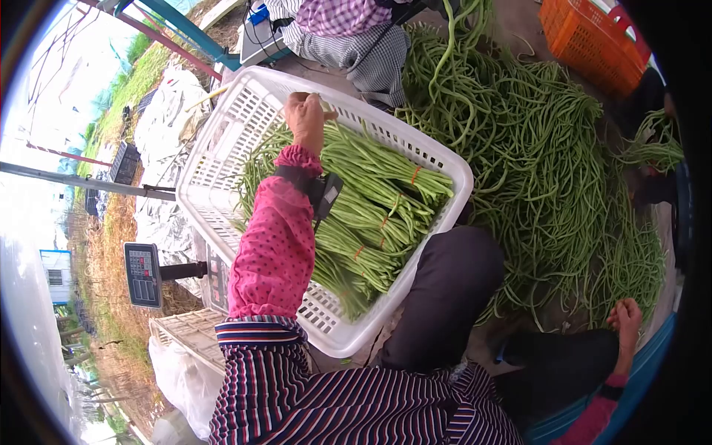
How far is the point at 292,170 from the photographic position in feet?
1.015

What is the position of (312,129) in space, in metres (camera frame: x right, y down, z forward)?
(-0.045, -0.128, 0.313)

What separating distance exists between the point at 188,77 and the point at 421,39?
239.3cm

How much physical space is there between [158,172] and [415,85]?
2052mm

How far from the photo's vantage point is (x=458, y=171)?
347 mm

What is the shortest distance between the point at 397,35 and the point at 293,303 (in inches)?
18.60

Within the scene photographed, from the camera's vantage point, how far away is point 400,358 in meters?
0.324

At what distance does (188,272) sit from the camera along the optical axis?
2.471ft

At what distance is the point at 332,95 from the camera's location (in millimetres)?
403

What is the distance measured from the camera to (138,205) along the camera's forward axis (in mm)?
1439

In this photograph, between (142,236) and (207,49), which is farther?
(142,236)

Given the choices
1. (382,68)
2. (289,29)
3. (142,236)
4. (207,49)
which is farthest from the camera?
(142,236)

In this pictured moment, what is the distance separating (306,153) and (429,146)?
20.5cm

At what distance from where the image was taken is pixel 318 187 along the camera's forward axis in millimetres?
313

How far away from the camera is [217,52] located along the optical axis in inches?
30.04

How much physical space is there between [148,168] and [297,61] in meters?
1.781

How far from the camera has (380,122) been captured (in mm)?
395

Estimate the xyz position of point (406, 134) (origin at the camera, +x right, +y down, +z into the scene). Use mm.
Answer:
(112, -147, 374)

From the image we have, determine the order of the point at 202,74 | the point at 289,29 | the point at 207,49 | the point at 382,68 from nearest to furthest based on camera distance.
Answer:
the point at 382,68 < the point at 289,29 < the point at 207,49 < the point at 202,74

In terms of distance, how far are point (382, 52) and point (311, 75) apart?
559 mm

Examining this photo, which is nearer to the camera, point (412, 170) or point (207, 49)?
point (412, 170)

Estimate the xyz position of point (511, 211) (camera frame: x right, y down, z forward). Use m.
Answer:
(0.475, -0.017, 0.515)

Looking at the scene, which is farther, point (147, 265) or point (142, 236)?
point (142, 236)
